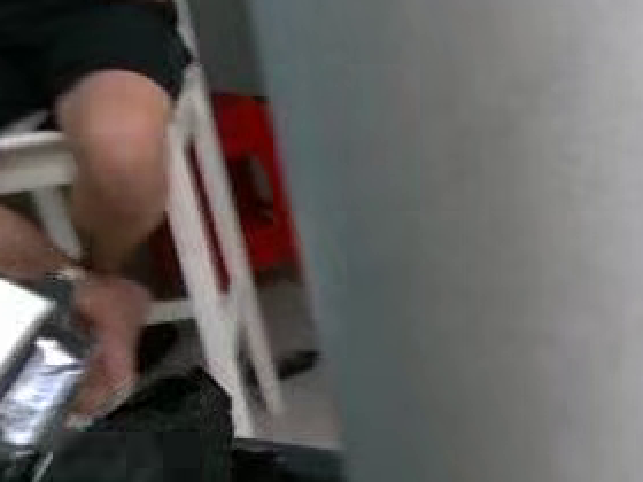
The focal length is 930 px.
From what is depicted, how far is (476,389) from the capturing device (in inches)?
2.54

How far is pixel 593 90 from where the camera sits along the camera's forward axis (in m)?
0.056

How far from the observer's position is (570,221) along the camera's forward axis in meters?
0.058

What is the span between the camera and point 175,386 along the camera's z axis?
9.7 cm

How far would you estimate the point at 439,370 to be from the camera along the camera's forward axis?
2.60 inches

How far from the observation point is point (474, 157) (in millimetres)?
58

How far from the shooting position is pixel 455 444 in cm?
6.7

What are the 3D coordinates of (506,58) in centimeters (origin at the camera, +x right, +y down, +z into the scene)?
(1.1, -1.1, 5.6)

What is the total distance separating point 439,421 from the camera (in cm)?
6.8

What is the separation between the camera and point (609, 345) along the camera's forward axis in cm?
6.2
